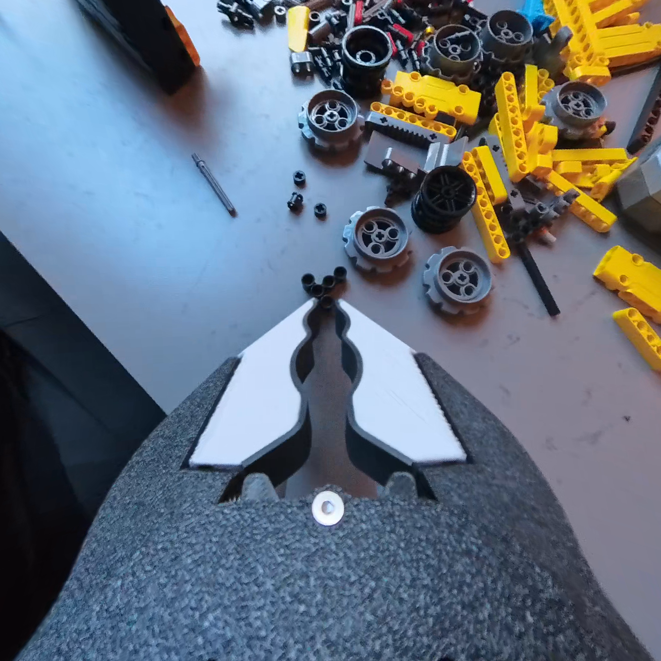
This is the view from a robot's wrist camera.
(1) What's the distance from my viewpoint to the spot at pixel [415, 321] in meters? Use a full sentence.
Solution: The spot at pixel [415, 321] sits 0.157 m from the camera.
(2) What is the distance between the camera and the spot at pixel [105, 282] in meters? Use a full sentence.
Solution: From the lens, the spot at pixel [105, 282] is about 0.152 m away.
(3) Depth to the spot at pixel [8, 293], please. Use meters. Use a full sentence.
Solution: Looking through the camera, the spot at pixel [8, 293] is about 0.234 m away.
